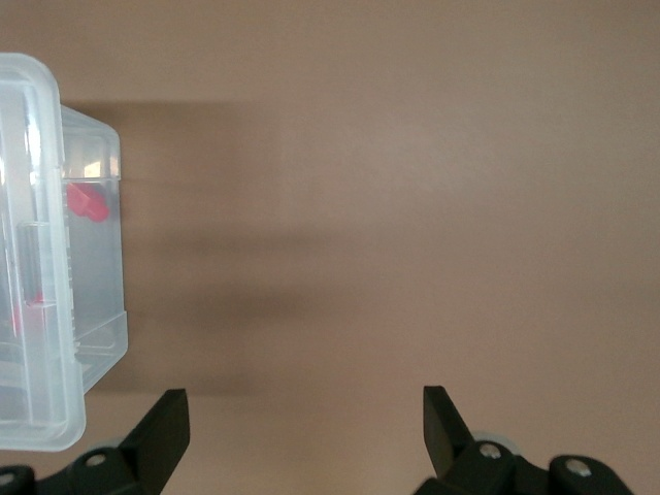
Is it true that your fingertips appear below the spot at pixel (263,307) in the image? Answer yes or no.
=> Yes.
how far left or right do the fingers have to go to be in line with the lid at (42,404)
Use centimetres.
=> Left 28.2 centimetres.
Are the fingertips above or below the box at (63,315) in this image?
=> Below.
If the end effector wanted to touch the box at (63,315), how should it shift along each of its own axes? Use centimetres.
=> Left 24.8 centimetres, down 2.9 centimetres, forward 21.9 centimetres.
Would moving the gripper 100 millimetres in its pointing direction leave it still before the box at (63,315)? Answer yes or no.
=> Yes.
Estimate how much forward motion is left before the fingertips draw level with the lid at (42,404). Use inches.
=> ~9.0 inches.
